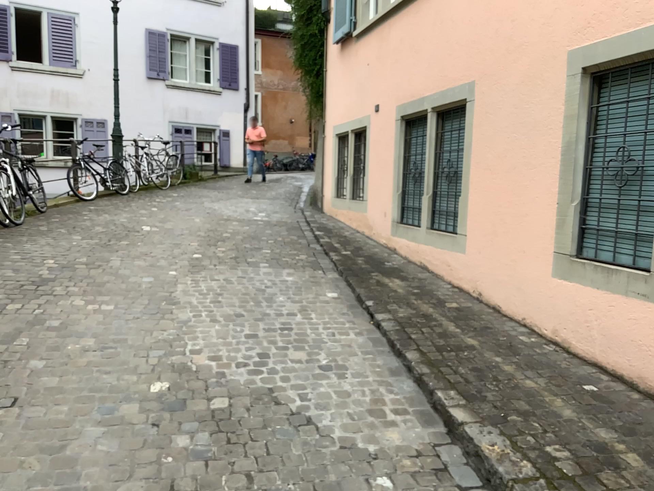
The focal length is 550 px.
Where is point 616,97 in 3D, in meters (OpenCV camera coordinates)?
(1.66, -0.84, 3.10)

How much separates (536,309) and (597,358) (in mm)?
567

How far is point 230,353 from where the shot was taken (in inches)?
129

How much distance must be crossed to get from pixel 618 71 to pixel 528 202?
95 cm

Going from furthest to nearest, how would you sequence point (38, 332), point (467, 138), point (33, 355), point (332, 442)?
1. point (467, 138)
2. point (38, 332)
3. point (33, 355)
4. point (332, 442)

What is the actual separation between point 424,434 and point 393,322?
1.36 meters

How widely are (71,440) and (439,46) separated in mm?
4265

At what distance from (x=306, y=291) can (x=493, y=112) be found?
204cm

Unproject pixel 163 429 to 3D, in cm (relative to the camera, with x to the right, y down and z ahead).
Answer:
(-71, 82, 245)

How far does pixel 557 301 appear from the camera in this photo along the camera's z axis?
3.43m

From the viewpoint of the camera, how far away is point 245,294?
4.45 meters

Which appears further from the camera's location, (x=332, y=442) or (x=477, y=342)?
(x=477, y=342)

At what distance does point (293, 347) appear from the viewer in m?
3.43

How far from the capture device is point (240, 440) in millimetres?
2424

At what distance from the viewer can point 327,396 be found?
286 cm

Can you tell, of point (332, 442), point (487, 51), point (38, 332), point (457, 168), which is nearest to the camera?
point (332, 442)

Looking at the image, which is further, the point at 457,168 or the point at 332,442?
the point at 457,168

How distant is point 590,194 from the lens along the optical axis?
329 cm

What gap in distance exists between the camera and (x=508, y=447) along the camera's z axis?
7.70 ft

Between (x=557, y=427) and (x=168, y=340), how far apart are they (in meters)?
2.22

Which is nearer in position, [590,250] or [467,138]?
[590,250]

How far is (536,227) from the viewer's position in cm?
361

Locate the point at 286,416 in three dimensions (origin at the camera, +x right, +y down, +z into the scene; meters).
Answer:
(-0.17, 0.82, 2.64)
